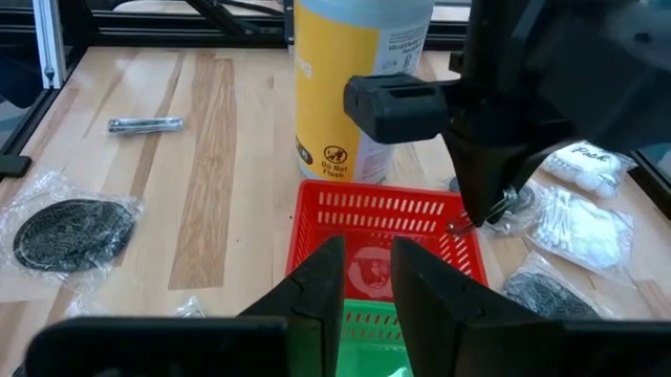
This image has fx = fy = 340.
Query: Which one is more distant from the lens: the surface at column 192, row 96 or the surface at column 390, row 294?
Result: the surface at column 192, row 96
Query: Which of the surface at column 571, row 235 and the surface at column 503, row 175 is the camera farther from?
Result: the surface at column 571, row 235
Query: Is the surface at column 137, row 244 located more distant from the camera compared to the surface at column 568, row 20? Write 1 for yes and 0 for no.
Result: 1
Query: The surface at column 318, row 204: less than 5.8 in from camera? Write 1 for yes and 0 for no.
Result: 0
